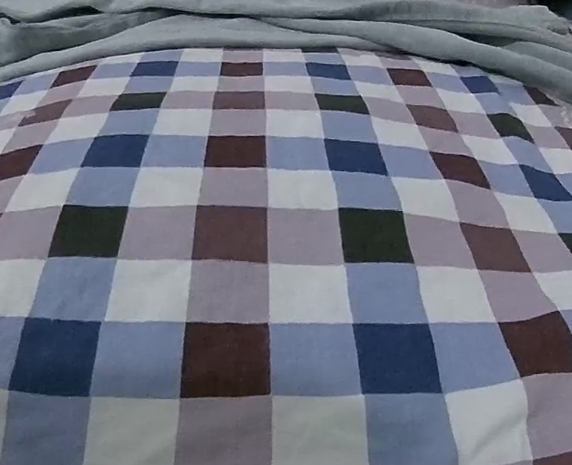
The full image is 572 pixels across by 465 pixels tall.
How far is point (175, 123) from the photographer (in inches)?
8.18

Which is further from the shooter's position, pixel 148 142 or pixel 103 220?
pixel 148 142

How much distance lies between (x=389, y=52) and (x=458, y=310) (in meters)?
0.228

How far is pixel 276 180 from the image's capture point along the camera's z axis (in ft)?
0.585

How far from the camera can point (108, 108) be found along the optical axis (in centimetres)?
22.2

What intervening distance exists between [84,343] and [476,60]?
29.3 cm

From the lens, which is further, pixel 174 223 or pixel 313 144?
pixel 313 144

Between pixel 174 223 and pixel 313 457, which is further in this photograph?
pixel 174 223

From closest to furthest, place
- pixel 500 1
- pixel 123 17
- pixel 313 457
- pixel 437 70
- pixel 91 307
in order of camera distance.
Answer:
pixel 313 457 → pixel 91 307 → pixel 437 70 → pixel 123 17 → pixel 500 1

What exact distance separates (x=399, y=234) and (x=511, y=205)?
60 mm

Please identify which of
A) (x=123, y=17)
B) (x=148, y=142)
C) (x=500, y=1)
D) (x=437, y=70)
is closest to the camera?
(x=148, y=142)

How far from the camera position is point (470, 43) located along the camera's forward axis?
11.63 inches

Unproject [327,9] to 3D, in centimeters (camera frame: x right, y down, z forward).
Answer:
(3.1, -16.9, 33.0)

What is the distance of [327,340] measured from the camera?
5.03 inches

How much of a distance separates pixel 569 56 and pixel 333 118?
214 millimetres

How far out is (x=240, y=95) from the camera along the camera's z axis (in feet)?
0.768

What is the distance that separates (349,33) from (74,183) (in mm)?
229

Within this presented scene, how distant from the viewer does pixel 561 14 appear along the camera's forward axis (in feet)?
2.192

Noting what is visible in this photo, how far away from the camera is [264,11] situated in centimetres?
33.6

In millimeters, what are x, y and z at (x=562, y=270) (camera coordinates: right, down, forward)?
(103, 9, 156)

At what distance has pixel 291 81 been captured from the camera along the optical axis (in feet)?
0.825

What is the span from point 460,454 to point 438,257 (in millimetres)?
69

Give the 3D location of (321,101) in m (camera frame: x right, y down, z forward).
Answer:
(0.018, -0.066, 0.232)
